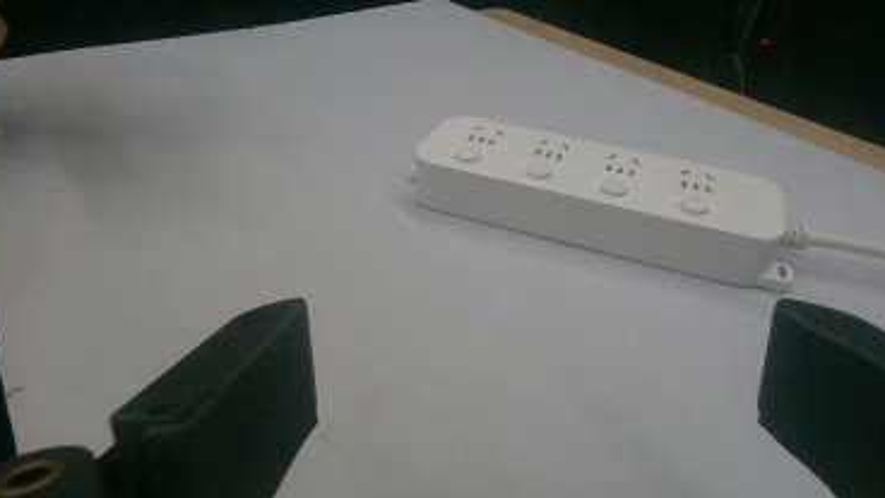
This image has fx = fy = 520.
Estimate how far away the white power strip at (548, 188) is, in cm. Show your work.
Real size ≈ 19.1 cm
Opposite edges: (417, 160), (782, 238)
Size in pixels = √((782 − 417)² + (238 − 160)²) = 373 px
Distance from the camera = focal length × real size ÷ size in pixels = 520 × 19.1 ÷ 373 = 26.6 cm
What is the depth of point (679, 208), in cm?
26.8
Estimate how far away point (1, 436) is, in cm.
18.6
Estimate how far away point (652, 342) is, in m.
0.240
